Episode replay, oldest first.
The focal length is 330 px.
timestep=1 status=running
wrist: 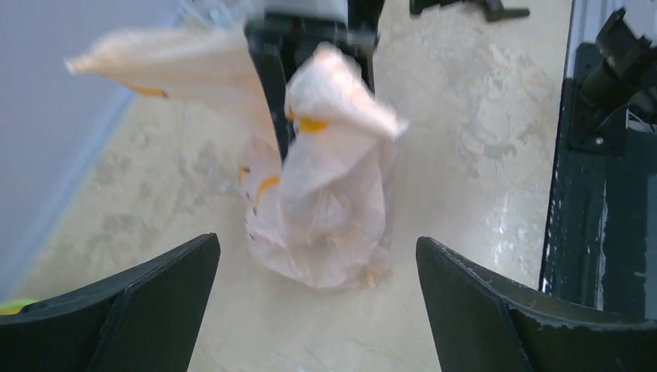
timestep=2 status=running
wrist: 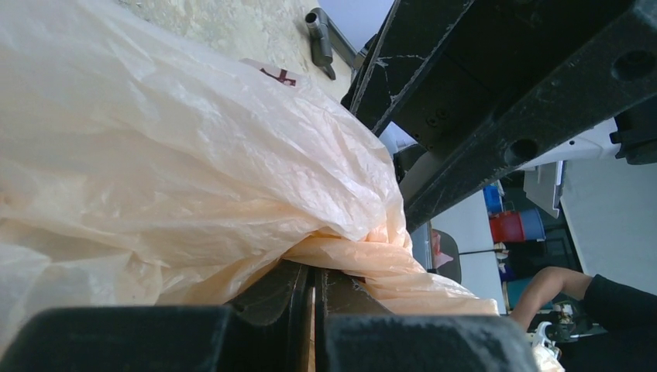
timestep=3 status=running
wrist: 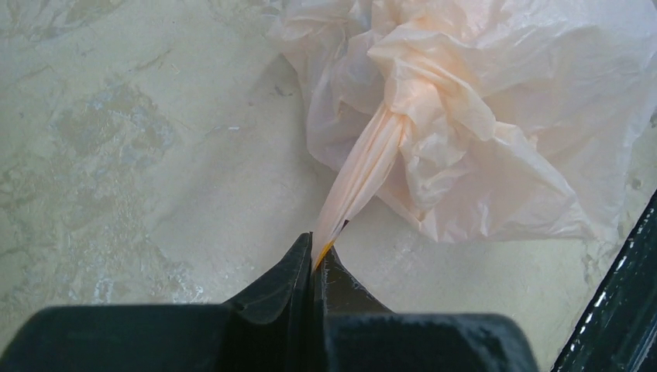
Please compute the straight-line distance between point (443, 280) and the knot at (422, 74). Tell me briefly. Around 22.8 cm.
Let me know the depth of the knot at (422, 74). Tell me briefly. Roughly 13.8 cm from the viewpoint.
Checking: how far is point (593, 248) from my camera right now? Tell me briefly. Approximately 34.0 cm.
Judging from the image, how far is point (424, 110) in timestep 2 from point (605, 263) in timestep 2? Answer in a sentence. My estimate is 333.7 cm.
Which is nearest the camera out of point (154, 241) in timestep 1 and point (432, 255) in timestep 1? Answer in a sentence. Point (432, 255) in timestep 1 sits closer.
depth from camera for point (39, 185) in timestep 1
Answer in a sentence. Point (39, 185) in timestep 1 sits about 52.1 cm away.
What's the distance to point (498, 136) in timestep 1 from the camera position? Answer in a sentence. I'd say 50.1 cm.
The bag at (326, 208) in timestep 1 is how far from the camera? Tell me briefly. Somewhere near 25.1 cm.
